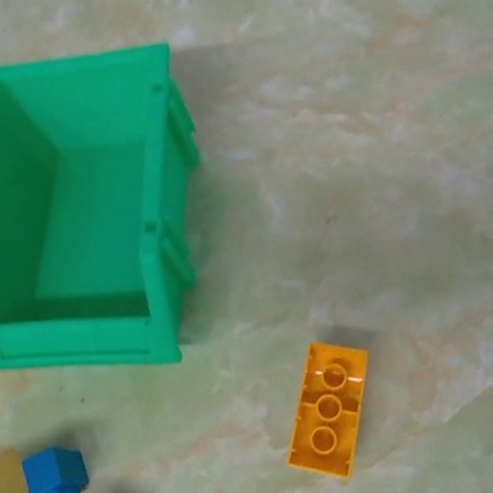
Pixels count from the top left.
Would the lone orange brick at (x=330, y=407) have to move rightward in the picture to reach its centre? No.
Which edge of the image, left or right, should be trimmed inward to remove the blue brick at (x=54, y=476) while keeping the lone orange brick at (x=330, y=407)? Left.
